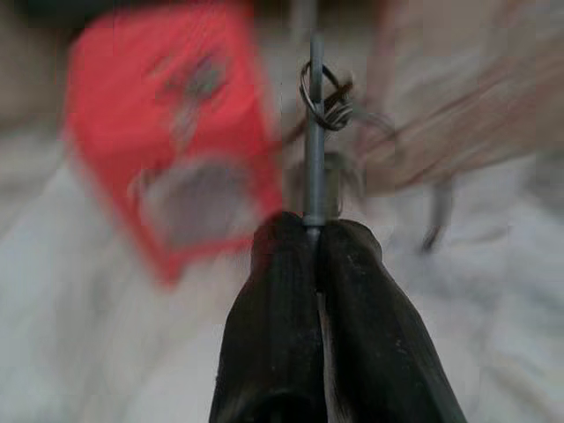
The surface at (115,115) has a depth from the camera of 46.8 centimetres.
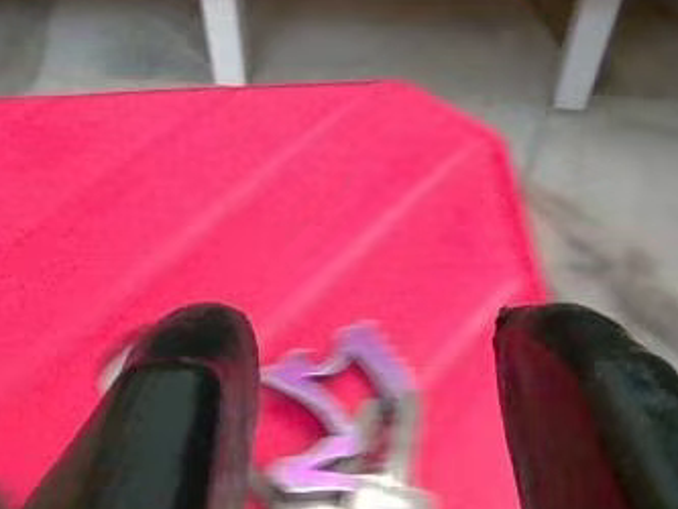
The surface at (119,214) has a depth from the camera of 29.1 centimetres.
